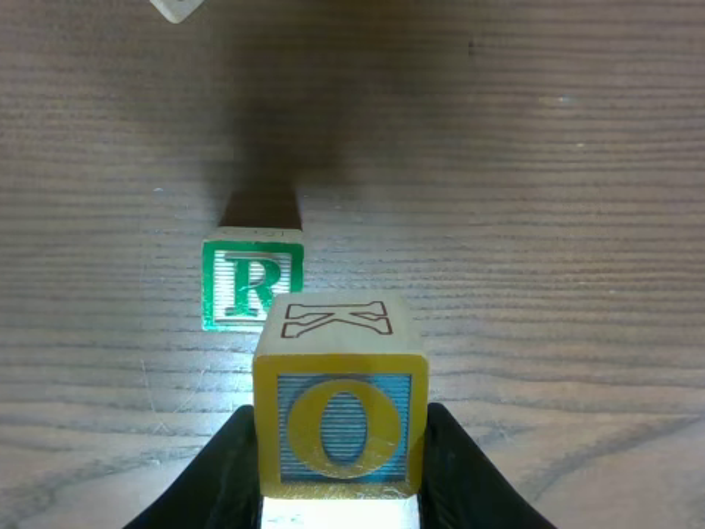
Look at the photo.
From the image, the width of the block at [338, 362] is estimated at 1.1 inches.
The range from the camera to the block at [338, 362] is 3.1 inches.
